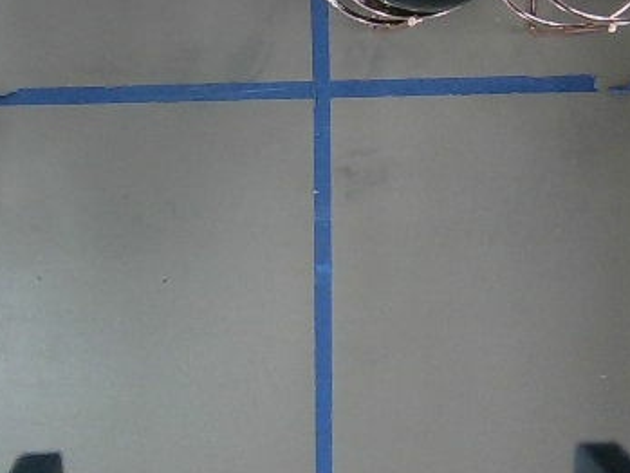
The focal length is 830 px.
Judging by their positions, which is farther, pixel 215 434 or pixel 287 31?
pixel 215 434

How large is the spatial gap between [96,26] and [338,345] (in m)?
0.233

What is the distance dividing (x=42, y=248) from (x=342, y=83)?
199 mm

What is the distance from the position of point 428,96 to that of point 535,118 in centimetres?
6.2

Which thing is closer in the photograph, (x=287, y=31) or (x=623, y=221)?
(x=287, y=31)

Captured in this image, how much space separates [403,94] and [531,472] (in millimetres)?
238

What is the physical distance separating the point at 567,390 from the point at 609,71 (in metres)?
0.188

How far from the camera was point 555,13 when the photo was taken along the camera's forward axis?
47.0 cm

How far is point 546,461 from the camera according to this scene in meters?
0.522

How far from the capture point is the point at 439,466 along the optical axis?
519 millimetres

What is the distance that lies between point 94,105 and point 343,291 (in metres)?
0.180

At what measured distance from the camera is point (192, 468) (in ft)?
1.683

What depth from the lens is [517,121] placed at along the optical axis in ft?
1.574

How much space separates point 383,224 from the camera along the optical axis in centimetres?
48.8

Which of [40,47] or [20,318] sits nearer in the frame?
[40,47]

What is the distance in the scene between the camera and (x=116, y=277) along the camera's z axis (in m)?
0.487

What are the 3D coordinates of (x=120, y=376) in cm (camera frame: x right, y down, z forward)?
(-11.6, 8.3, 50.0)

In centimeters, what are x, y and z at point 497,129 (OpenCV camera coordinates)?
(10.4, -6.2, 48.0)

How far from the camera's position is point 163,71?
18.29 inches

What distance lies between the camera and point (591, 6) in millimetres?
469

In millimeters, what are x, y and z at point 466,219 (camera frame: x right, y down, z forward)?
(87, -10, 490)
